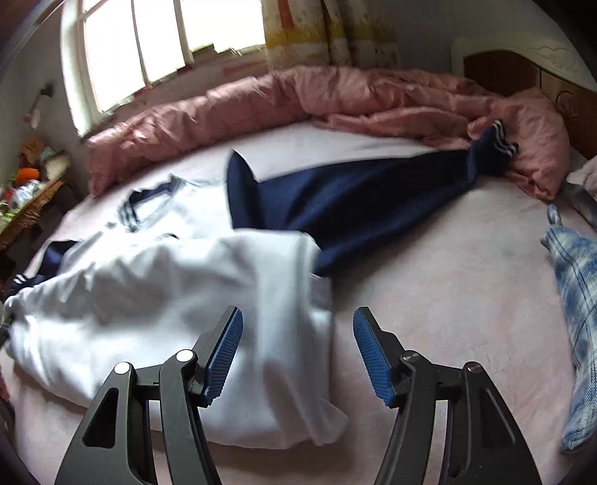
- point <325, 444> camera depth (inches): 4.0
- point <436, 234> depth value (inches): 8.6
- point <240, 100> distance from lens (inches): 24.5
